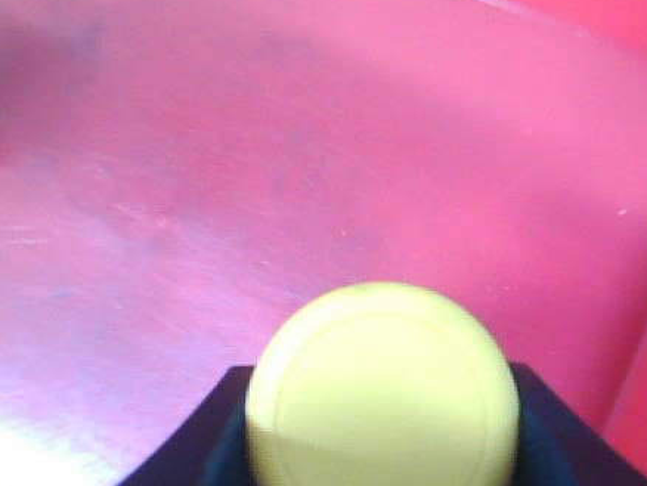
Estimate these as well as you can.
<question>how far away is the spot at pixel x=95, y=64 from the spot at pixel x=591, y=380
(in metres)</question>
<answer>0.189</answer>
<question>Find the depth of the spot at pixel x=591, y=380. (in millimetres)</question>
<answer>210</answer>
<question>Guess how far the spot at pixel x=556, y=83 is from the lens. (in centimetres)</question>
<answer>22.6</answer>
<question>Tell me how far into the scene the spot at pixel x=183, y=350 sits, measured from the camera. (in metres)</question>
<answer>0.230</answer>
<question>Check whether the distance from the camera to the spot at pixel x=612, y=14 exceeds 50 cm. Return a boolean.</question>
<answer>false</answer>
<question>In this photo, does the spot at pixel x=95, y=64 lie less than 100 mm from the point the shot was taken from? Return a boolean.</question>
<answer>false</answer>
